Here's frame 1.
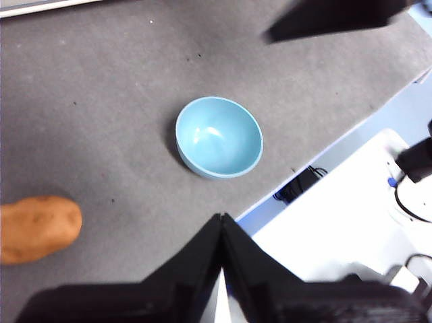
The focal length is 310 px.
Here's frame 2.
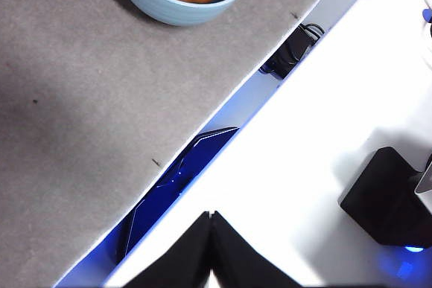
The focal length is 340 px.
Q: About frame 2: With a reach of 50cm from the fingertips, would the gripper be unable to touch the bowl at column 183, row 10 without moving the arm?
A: No.
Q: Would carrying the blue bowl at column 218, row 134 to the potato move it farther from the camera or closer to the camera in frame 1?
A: Closer.
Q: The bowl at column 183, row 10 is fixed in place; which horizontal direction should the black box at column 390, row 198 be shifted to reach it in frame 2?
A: Left.
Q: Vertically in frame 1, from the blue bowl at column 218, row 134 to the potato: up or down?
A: Down.
